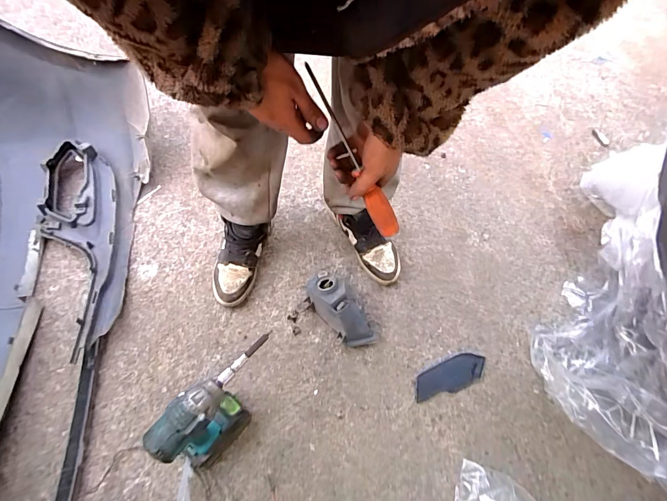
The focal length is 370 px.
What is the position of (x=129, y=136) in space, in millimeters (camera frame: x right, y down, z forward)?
(-584, -326, 1053)

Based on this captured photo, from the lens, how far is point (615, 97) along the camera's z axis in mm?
1373

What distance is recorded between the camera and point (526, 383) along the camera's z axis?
0.84m

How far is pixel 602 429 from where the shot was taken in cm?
65.9

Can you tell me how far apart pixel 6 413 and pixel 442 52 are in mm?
1017

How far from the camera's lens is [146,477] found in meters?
0.73

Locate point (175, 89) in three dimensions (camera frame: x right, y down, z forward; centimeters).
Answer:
(-16.0, -16.3, 37.3)

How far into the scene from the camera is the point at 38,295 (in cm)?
88.4

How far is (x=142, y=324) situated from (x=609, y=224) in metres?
1.26

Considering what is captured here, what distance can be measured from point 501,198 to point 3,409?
1.31m

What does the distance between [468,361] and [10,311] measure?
1.09 m

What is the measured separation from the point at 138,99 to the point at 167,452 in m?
0.92

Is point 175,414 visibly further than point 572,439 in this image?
No

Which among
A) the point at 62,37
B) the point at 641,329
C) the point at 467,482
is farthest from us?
the point at 62,37

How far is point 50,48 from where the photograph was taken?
38.00 inches

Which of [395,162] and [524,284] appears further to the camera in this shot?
[524,284]

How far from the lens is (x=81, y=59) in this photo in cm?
97.7

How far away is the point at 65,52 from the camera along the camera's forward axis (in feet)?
3.16

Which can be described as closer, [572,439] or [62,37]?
[572,439]

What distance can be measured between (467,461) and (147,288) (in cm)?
81.9

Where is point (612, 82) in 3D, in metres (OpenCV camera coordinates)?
(1.065, -0.640, 1.405)

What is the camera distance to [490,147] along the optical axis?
1197 mm

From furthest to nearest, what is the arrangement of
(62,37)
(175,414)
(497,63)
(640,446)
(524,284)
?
(62,37) > (524,284) > (640,446) > (175,414) > (497,63)
